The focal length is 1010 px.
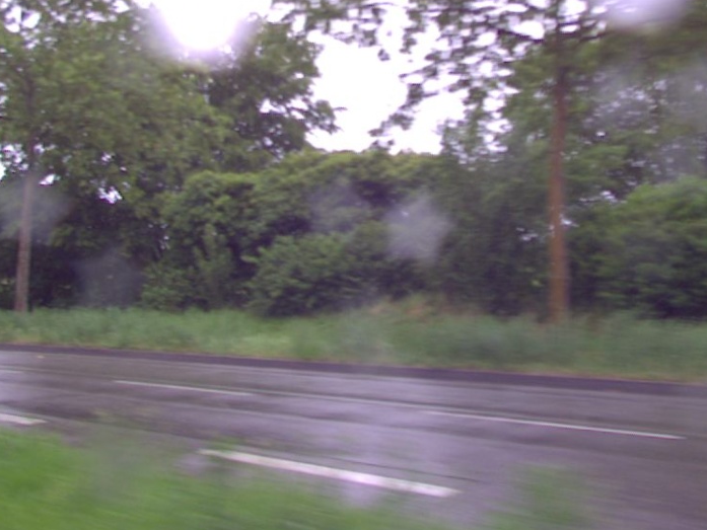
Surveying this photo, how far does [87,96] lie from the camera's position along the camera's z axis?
23.2 m

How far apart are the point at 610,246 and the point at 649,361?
35.2ft

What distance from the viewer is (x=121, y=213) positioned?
38.9 meters

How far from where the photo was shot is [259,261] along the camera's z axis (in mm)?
31303

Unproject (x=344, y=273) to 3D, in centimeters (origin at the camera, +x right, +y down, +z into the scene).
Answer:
(-24, 24, 2863)

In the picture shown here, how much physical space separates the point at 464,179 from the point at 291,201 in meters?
9.95

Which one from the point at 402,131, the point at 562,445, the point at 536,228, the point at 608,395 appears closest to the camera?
the point at 608,395

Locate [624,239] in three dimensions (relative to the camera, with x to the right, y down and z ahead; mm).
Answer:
(6059, -551, 22470)

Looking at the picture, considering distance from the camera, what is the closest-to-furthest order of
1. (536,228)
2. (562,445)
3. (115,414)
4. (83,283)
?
1. (115,414)
2. (562,445)
3. (536,228)
4. (83,283)

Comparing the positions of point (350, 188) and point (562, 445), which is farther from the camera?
point (350, 188)

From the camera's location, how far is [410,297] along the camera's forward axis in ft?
93.9

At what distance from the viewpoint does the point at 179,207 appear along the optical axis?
35862mm

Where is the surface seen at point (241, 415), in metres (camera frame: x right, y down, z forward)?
(-1.25, 1.66, 11.49)

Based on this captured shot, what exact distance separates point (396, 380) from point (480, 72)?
6.70m

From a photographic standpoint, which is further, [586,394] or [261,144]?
[261,144]

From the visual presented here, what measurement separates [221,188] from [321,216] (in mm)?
4533

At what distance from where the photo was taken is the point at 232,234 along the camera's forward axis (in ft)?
112

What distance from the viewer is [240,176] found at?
35.8 metres

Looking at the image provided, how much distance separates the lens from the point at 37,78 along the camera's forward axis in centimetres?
2597

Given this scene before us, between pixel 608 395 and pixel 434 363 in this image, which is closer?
pixel 608 395

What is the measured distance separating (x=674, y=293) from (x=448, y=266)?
18.6ft

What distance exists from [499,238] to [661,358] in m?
11.7

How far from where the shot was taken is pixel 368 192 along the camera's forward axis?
104 feet
